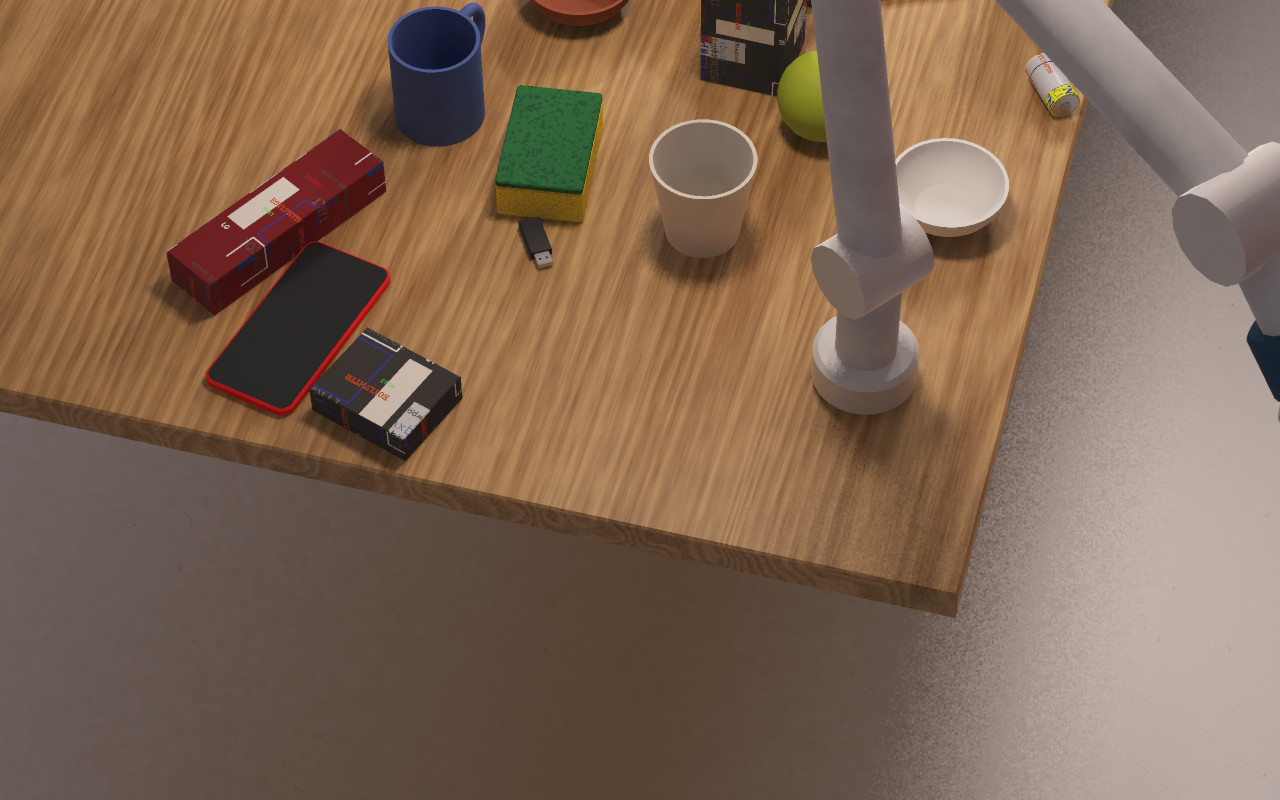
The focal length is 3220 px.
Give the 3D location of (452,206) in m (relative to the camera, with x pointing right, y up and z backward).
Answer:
(-0.149, 0.154, -2.555)

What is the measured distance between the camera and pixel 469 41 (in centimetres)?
258.3

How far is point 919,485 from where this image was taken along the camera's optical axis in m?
2.379

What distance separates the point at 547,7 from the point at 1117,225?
928 mm

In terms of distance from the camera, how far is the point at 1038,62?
2.614 m

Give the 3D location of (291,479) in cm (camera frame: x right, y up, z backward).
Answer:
(-34.2, -7.8, -316.3)

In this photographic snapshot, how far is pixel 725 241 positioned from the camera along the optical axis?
8.228 ft

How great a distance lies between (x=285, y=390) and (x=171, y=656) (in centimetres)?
67.6

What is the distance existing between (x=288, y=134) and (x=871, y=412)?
54.5cm

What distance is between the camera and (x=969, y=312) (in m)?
2.483

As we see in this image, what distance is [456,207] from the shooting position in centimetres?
255.4

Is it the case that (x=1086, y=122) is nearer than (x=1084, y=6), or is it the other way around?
(x=1084, y=6)

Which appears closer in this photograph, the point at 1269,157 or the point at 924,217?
the point at 1269,157

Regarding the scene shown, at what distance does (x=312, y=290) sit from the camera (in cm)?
249.1

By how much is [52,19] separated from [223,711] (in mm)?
688

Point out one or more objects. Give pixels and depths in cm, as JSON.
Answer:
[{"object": "sponge", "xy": [549, 153], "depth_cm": 253.6}, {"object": "battery", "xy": [1052, 86], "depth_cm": 259.8}]

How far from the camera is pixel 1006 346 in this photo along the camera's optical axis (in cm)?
246.1

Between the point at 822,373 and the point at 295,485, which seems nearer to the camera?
the point at 822,373
